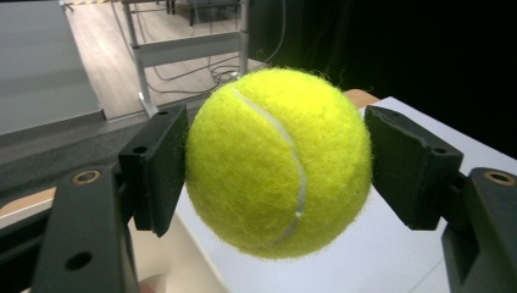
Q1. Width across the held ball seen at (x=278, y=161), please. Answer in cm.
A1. 6.7 cm

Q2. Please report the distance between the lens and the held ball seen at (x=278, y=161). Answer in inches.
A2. 3.2 in

